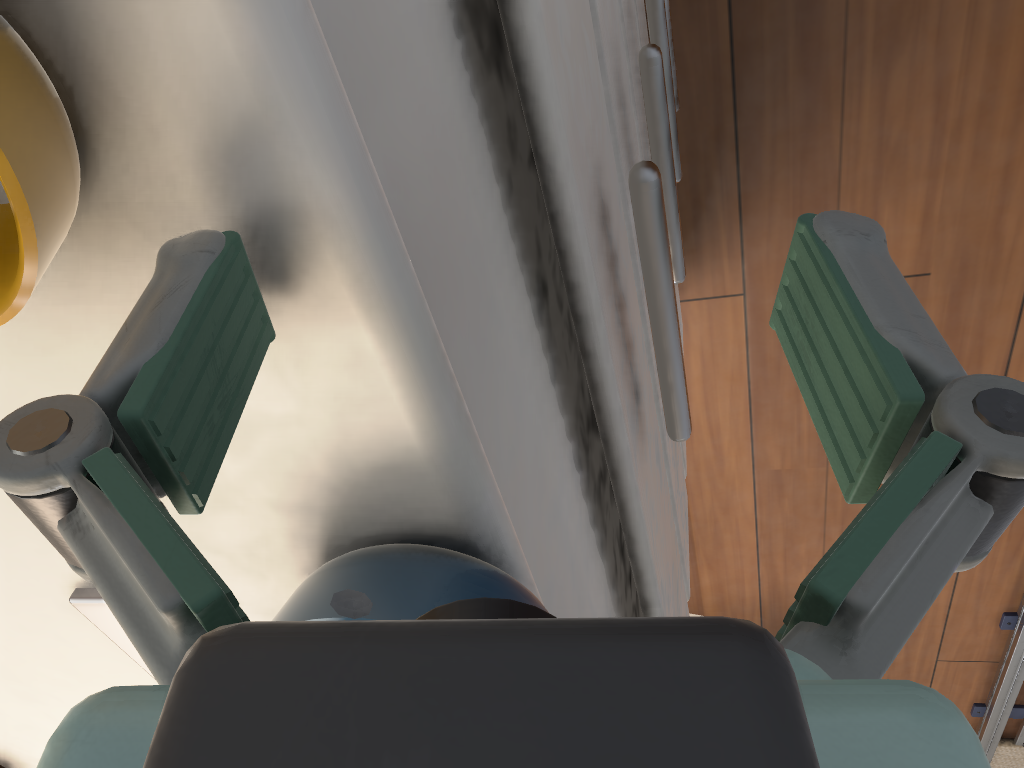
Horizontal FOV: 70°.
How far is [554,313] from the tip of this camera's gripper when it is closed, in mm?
240

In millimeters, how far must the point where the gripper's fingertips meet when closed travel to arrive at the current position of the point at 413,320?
28

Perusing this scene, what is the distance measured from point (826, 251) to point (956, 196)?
3.769 feet

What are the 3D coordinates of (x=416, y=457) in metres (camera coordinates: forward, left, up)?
(0.171, 0.023, -0.017)

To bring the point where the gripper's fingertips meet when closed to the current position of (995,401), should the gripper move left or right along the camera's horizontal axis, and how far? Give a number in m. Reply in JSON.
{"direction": "right", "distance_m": 0.059}

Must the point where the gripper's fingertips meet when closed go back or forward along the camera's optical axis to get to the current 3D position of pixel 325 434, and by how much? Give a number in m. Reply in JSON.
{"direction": "forward", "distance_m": 0.036}

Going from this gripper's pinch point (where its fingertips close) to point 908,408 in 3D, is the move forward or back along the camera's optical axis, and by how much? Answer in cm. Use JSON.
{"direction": "back", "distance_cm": 4.0}

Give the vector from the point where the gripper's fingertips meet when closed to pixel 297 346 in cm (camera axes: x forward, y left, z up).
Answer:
(1.9, 4.6, -1.2)

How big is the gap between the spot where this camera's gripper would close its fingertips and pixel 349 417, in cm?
5.6

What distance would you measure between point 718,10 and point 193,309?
1015 mm

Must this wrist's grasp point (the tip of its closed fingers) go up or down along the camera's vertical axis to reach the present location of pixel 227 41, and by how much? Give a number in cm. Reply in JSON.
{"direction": "up", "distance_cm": 3.3}

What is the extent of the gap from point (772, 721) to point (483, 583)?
15.3 centimetres

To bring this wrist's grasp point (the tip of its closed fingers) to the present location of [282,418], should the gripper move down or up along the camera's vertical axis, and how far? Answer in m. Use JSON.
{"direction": "down", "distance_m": 0.028}

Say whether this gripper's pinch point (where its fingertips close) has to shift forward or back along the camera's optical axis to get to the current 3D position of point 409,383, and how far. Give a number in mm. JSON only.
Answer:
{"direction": "forward", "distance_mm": 22}

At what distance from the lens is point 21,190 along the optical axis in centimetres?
10.8

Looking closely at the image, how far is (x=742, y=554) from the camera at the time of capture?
1.695m

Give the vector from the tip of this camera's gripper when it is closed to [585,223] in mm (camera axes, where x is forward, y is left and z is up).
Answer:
(170, -30, 47)

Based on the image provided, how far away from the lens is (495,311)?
0.273m

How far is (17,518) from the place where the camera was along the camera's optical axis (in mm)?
219

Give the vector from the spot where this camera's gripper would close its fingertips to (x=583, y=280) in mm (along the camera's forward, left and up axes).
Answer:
(181, -30, 25)
